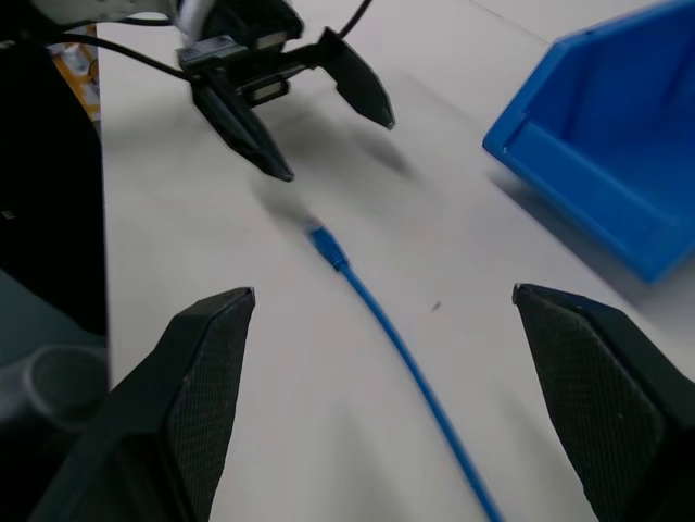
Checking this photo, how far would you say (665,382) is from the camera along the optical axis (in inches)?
2.41

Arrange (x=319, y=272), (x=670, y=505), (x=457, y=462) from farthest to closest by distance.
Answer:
(x=319, y=272)
(x=457, y=462)
(x=670, y=505)

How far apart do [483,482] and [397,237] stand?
0.440ft

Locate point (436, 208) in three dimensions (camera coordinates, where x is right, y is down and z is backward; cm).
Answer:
(5.8, -3.2, -26.5)

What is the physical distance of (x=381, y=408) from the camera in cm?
18.7

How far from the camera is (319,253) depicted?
9.77 inches

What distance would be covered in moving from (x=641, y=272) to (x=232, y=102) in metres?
0.22

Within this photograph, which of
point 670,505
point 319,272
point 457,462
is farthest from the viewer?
point 319,272

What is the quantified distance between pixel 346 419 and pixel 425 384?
0.04m

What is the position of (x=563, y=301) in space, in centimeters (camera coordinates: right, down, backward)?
(4.3, 0.8, -8.3)

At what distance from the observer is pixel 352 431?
18.2 cm

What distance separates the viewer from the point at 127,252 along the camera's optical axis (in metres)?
0.27

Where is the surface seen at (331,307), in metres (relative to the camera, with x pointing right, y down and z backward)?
(-0.005, 0.024, -0.224)

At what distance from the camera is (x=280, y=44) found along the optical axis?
0.835 feet

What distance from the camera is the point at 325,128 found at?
324 millimetres

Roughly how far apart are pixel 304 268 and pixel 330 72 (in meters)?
0.14

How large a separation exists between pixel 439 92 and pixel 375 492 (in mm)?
291

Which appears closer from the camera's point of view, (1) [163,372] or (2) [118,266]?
(1) [163,372]

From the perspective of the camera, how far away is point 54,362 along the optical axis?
1.216ft

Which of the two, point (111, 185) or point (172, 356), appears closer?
point (172, 356)

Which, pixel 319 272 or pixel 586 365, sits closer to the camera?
pixel 586 365

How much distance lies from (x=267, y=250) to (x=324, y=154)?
92 millimetres

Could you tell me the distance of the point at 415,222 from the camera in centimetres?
25.9
